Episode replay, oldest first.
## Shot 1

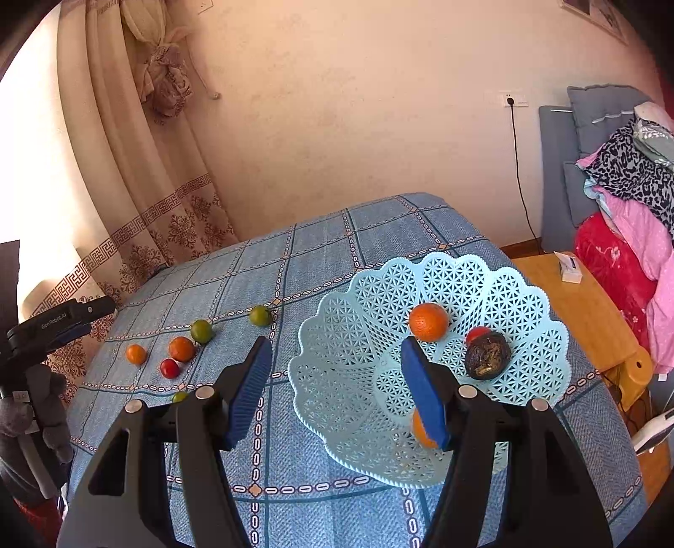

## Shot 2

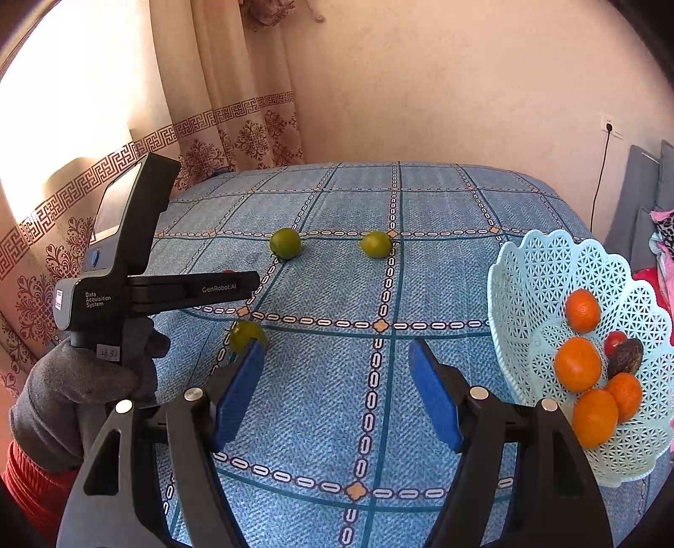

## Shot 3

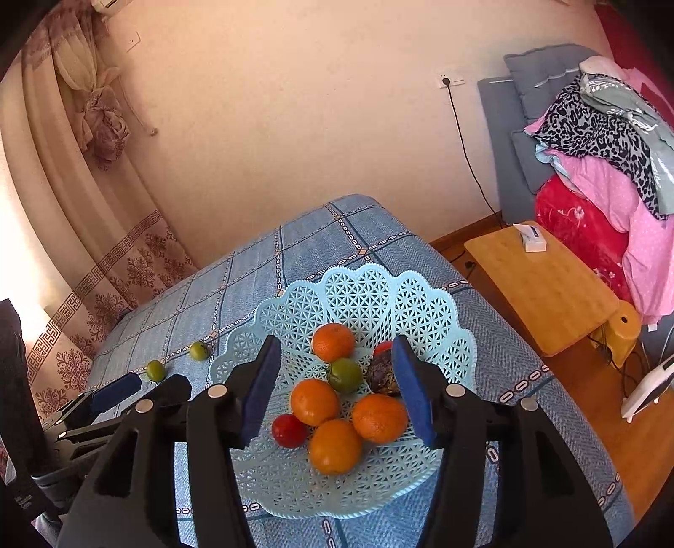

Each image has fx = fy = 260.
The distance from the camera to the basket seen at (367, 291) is 0.247m.
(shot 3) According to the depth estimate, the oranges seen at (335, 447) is 0.142m from the camera.
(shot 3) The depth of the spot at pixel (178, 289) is 0.567m.
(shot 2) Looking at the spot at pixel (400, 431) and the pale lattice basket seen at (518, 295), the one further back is the pale lattice basket seen at (518, 295).
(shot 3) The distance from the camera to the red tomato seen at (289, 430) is 0.175m.
